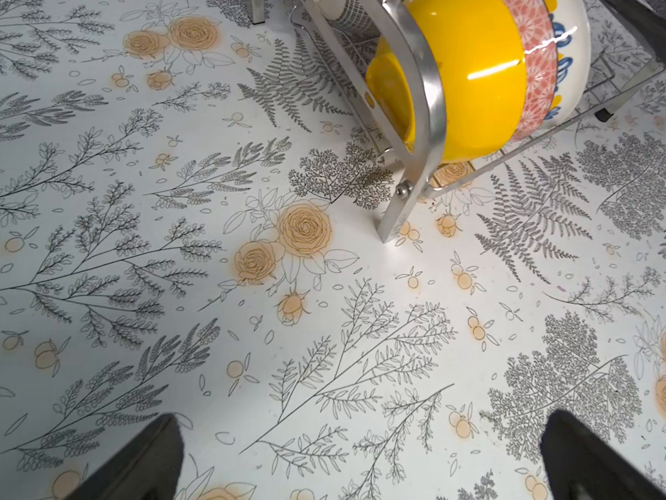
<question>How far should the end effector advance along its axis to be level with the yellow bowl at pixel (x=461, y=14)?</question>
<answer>16.6 cm</answer>
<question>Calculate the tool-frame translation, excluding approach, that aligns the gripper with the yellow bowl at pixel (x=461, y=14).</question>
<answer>Right: 5.6 cm, up: 8.9 cm</answer>
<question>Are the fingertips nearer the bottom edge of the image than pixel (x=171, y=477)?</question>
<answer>No</answer>
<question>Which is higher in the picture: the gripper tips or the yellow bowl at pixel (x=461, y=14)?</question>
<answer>The yellow bowl at pixel (x=461, y=14)</answer>
